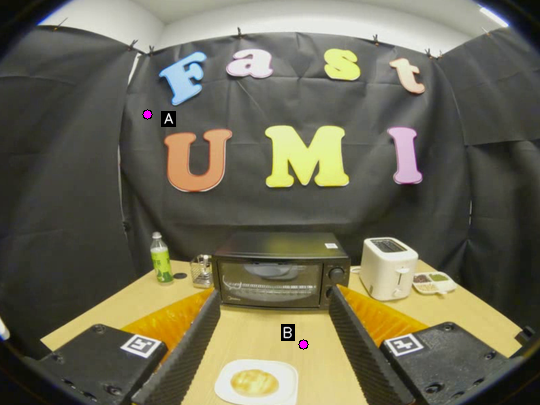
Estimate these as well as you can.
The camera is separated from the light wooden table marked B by 38.7 cm.
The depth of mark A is 93.4 cm.
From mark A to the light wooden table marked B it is 124.6 cm.
